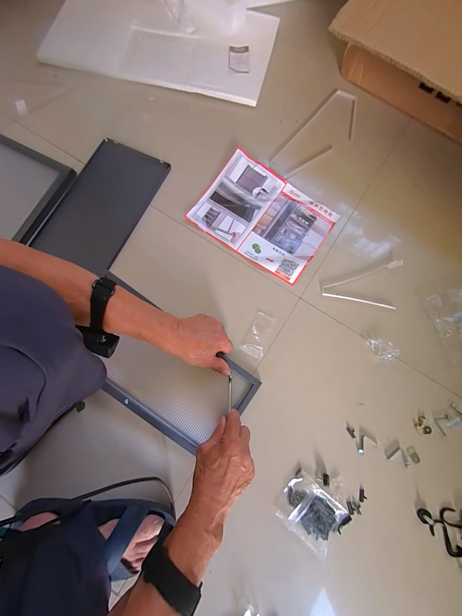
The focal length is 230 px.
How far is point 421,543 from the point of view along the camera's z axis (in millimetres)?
389

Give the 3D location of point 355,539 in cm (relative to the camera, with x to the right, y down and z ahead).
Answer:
(21.1, 39.2, 38.4)

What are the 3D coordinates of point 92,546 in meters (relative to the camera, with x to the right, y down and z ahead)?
(-0.199, 0.342, 0.326)

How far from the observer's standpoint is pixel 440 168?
0.535 metres

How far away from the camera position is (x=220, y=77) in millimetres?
578

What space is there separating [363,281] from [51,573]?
675 mm

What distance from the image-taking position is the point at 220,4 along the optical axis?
0.566 meters

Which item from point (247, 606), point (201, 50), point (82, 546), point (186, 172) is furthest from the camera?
point (201, 50)

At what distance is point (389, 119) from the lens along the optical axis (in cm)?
56.4

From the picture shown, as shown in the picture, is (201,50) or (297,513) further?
(201,50)

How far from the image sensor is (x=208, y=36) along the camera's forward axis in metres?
0.607

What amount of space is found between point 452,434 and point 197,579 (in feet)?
1.588

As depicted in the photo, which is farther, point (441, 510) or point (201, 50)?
point (201, 50)

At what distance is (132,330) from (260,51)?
0.745 m

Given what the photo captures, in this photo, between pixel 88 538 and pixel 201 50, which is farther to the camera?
pixel 201 50

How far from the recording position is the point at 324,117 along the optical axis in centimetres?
54.7

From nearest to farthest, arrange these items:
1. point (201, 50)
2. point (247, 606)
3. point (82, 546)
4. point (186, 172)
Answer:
point (82, 546)
point (247, 606)
point (186, 172)
point (201, 50)

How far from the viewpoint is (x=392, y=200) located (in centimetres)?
52.0

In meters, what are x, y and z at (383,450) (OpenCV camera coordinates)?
(0.280, 0.261, 0.416)

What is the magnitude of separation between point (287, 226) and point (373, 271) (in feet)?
0.674

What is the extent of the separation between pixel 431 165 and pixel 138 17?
84.2 cm

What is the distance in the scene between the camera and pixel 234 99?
21.95 inches

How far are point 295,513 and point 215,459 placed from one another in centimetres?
20.5
